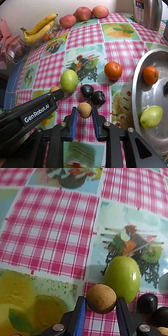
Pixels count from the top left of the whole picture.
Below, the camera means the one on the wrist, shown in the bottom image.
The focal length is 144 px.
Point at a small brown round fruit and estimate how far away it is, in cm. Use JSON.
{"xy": [101, 298], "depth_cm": 11.6}
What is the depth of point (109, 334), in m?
0.151
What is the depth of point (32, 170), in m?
0.191
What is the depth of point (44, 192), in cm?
18.5
